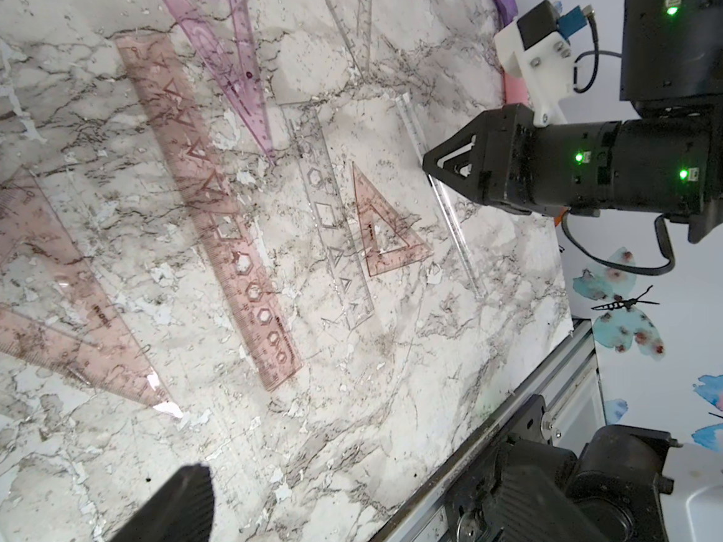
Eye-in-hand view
need width of the long pink ruler at 149,56
In cm, please. Digits only.
2.9

Say the depth of the long pink ruler at 149,56. In cm, please. Digits only.
23.5

